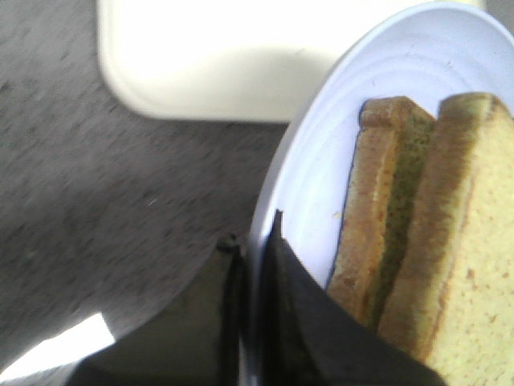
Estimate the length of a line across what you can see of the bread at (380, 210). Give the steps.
Actual size ≈ 3.0 cm
Endpoints: (345, 202), (409, 217)
Size in the image = √((409 - 345)² + (217 - 202)²) = 66 px
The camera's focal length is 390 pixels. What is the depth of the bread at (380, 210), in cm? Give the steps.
Distance from the camera = focal length × actual size / size in the image = 390 × 3.0 / 66 = 17.7 cm
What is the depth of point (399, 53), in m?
0.178
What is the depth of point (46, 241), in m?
0.198
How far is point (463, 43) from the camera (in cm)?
18.3
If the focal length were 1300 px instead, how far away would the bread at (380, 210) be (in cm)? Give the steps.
Distance from the camera = focal length × actual size / size in the image = 1300 × 3.0 / 66 = 59.1 cm
